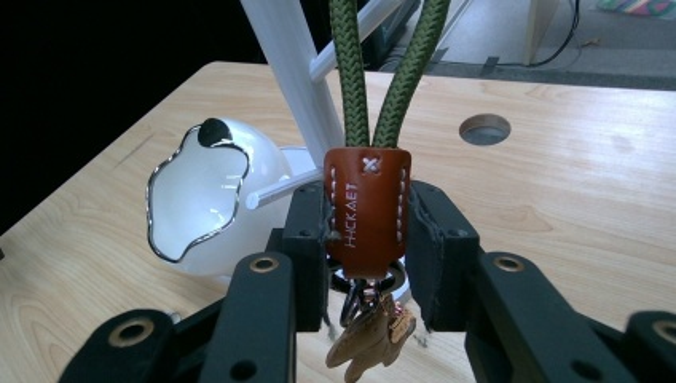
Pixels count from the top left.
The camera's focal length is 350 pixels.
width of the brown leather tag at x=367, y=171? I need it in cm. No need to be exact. roughly 2 centimetres
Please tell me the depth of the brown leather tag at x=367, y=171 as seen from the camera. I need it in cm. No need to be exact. roughly 9 centimetres
